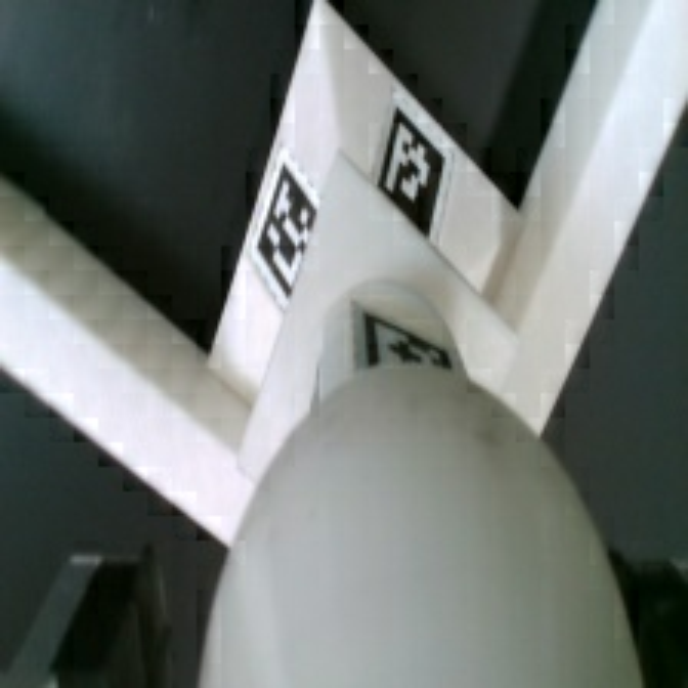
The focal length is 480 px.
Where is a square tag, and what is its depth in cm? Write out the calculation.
Position in the image: (413, 170)
Edges: (382, 159), (448, 173)
Size in pixels = sqrt((448 - 382)^2 + (173 - 159)^2) = 67 px
Real size: about 2.4 cm
Depth = focal length * real size / size in pixels = 480 * 2.4 / 67 = 17.2 cm
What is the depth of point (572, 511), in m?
0.06
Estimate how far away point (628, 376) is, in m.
0.20
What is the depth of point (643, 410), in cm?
20.4
